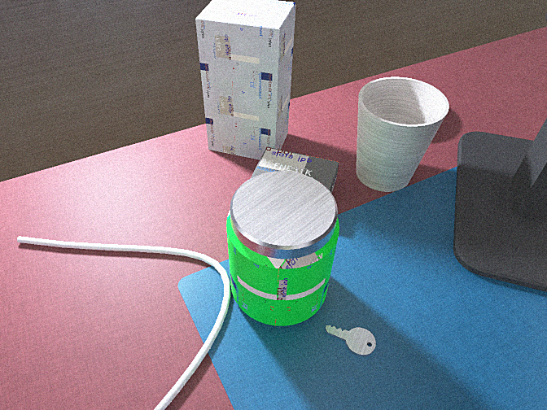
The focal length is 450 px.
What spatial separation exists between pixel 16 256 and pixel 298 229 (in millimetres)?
301

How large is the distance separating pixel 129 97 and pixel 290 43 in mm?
362

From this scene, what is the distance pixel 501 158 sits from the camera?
543mm

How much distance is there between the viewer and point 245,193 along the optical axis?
0.352 metres

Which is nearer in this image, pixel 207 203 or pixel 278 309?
pixel 278 309

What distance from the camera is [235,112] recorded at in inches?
19.96

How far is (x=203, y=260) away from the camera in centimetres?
43.8

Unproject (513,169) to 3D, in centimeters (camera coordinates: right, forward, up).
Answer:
(26.8, 53.0, 4.0)

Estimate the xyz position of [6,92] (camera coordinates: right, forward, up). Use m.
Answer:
(-0.393, 0.636, 0.166)

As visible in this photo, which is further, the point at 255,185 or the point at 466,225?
the point at 466,225

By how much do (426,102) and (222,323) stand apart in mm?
311

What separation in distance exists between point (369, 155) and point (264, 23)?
6.78 inches

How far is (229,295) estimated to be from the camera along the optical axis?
1.344 ft

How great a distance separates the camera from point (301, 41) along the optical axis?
82.6 centimetres

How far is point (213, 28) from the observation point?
1.448ft

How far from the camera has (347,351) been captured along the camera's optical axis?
1.257 feet
